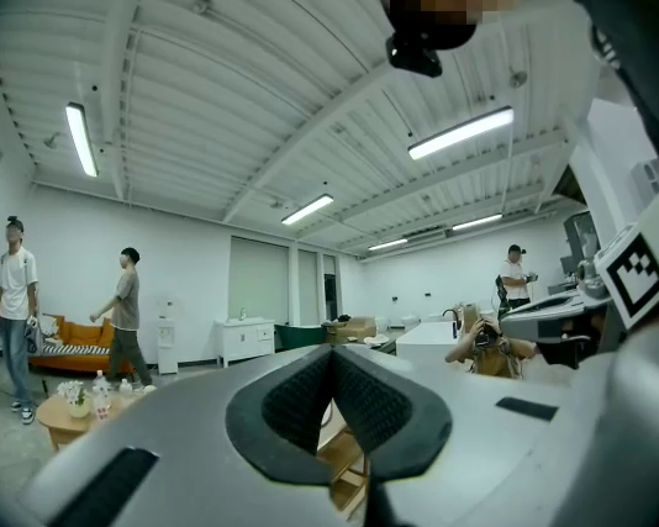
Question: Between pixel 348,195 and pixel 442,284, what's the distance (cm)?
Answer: approximately 385.1 cm

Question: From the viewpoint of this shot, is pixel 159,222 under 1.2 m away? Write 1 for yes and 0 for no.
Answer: 0

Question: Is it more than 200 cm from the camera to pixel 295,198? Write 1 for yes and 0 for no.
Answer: 1

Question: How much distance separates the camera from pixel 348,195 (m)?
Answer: approximately 3.022 m

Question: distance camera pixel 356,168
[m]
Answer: approximately 2.340 m

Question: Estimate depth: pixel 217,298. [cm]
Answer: approximately 307.4 cm

